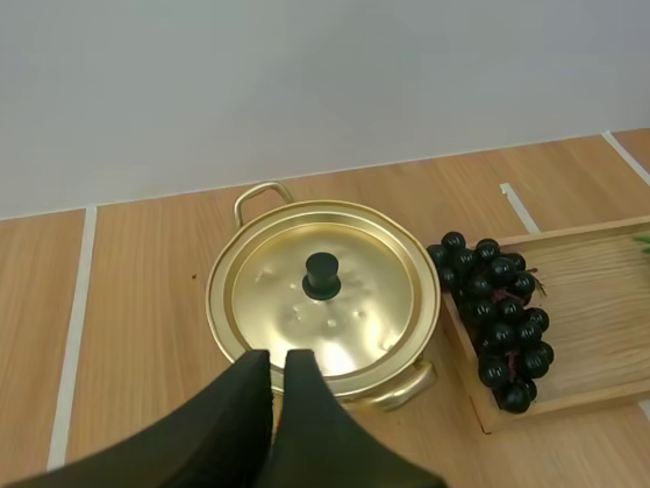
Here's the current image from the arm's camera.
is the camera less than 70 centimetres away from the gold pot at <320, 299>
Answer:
Yes.
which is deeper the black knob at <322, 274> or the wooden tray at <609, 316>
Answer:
The wooden tray.
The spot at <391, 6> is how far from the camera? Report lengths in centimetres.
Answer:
Approx. 38.6 centimetres.
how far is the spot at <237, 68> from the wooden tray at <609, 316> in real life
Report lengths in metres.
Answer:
Approx. 0.391 metres.
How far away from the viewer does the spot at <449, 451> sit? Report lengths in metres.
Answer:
Approx. 0.326 metres.
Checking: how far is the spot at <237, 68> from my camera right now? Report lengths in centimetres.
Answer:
Approx. 40.2 centimetres.
